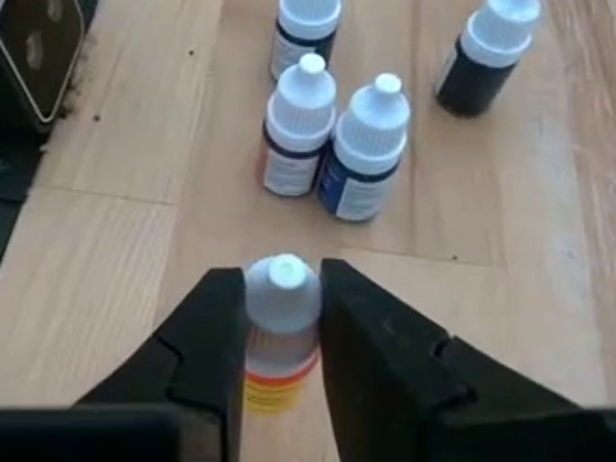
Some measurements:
(1) Rotating the picture 90 degrees counterclockwise, which would sit farther left, the small white-capped bottle at column 299, row 117 or the white cap at column 500, row 29?
Solution: the white cap
(2) Does the left side of the frame lie nearer to the white cap at column 500, row 29 than the right side does?
Solution: no
(3) If someone pokes the left side of the white cap at column 500, row 29 from the camera's perspective, does it slide farther or closer with respect to the small white-capped bottle at column 299, row 117?
Solution: farther
